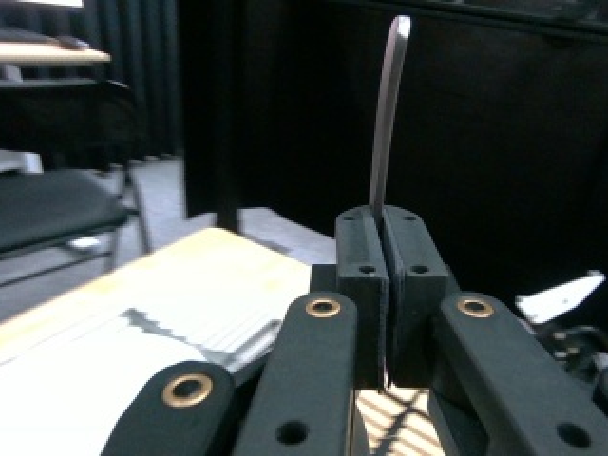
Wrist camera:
| direct distance the spot at x=287, y=190–the spot at x=253, y=333 (metres) | 1.25 |
| depth diff the spot at x=287, y=190 - the spot at x=584, y=65 (metres) | 0.74 |
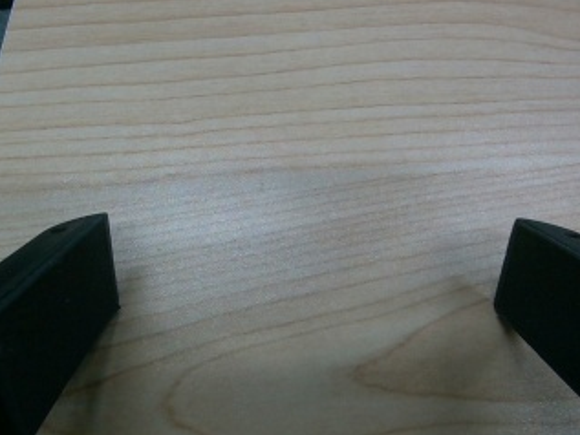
| direct distance the spot at x=224, y=183–the spot at x=493, y=61 (metres) | 0.10 |
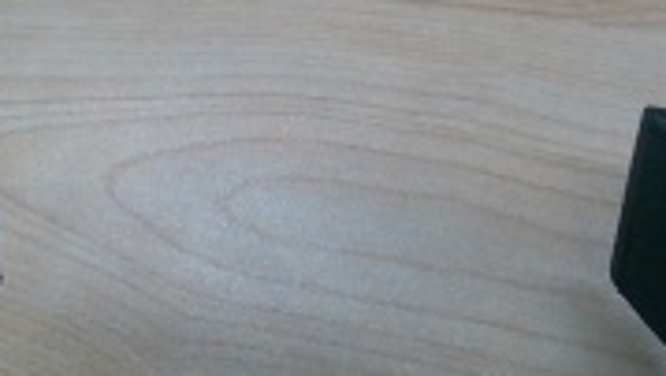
| direct distance the spot at x=426, y=91–the spot at x=318, y=113 (metres) | 0.02 |
